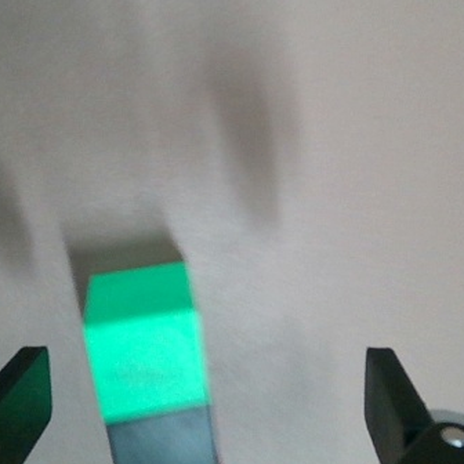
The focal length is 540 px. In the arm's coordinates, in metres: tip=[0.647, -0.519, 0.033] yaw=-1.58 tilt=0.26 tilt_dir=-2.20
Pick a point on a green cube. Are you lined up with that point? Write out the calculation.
Green cube: pixel (142, 319)
Going straight down, the gripper lands at: (209, 382)
Error right in the picture ≈ -0.018 m
Error up in the picture ≈ 0.026 m
Picture right, in the arm's axes = (cos(yaw), sin(yaw)) = (cos(-1.58), sin(-1.58)) = (-0.009, -1.000)
Picture up, in the arm's axes = (-sin(yaw), cos(yaw)) = (1.000, -0.009)
Move = error right * picture right + error up * picture up = -0.018 * (-0.009, -1.000) + 0.026 * (1.000, -0.009) = (0.026, 0.018) m
Target = tip + move = (0.647, -0.519) + (0.026, 0.018) = (0.673, -0.501) m
Length of the move = sqrt(0.026^2 + 0.018^2) = 0.032 m
Lined up (within 0.02 m)? 0.032 >= 0.02, so no
